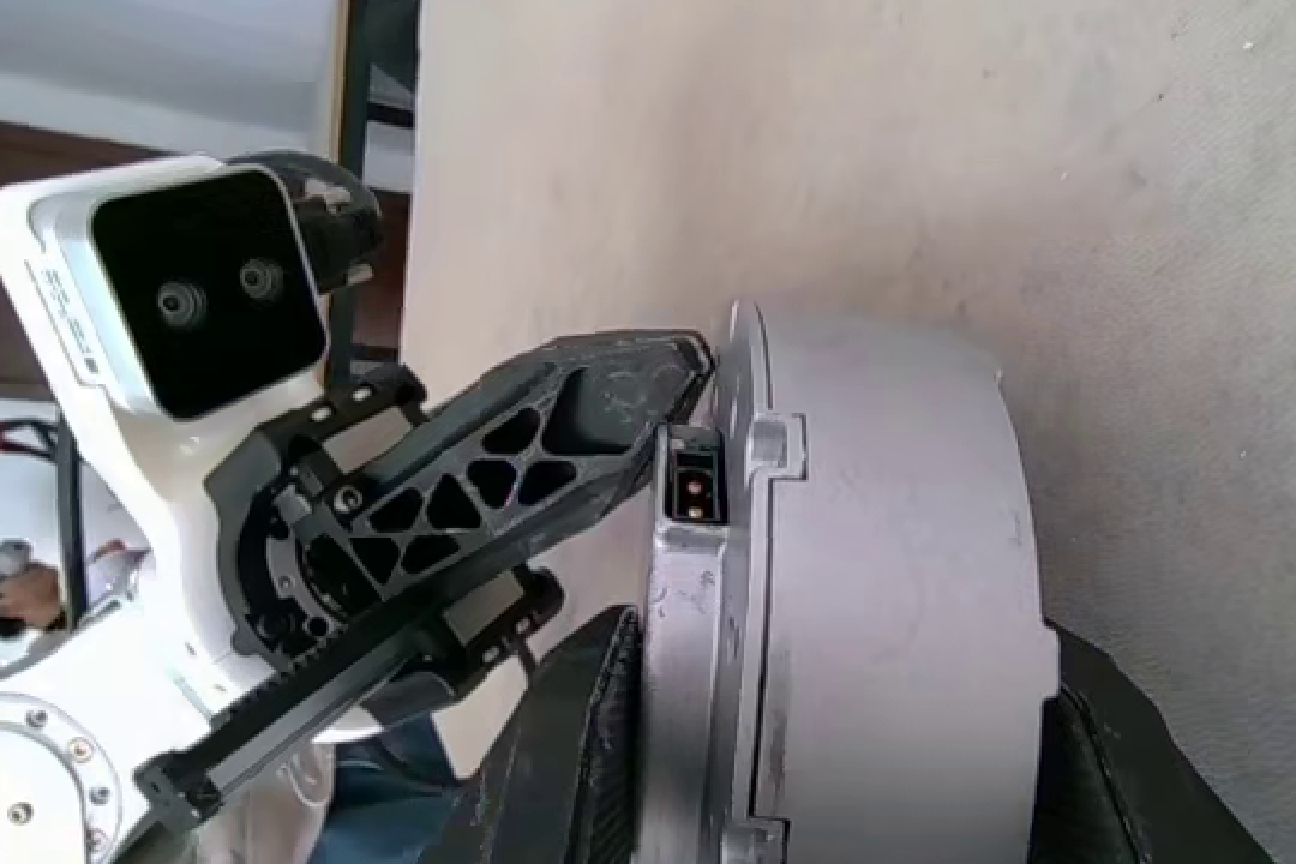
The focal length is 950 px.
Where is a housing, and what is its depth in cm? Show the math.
Pixel: (903, 476)
Endpoints: (645, 685), (1043, 705)
Size in pixels = √((1043 - 645)² + (705 - 685)²) = 399 px
Real size ≈ 3.4 cm
Distance = focal length × real size / size in pixels = 950 × 3.4 / 399 = 8.1 cm
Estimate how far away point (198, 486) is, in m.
0.165
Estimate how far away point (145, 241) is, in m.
0.153
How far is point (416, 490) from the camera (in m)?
0.145
